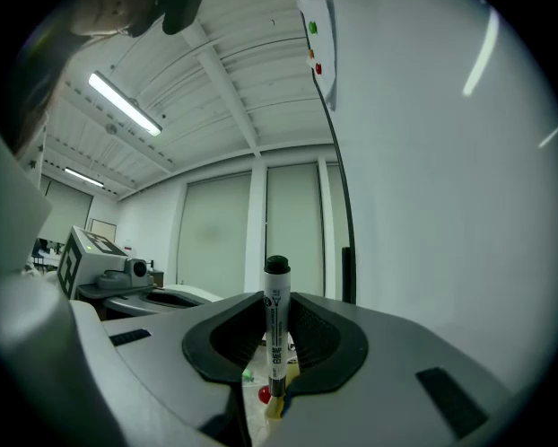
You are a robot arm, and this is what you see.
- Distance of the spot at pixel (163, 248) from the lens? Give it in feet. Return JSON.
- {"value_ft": 7.1}
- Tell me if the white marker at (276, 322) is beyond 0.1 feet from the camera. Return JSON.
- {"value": true}
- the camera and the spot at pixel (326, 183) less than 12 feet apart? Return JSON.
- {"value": true}
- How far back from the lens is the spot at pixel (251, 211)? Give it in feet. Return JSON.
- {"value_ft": 6.6}
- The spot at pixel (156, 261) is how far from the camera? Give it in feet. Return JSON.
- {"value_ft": 7.0}
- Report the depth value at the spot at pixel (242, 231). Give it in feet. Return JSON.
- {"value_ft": 6.8}
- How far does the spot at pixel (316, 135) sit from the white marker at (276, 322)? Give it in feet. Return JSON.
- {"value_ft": 7.7}
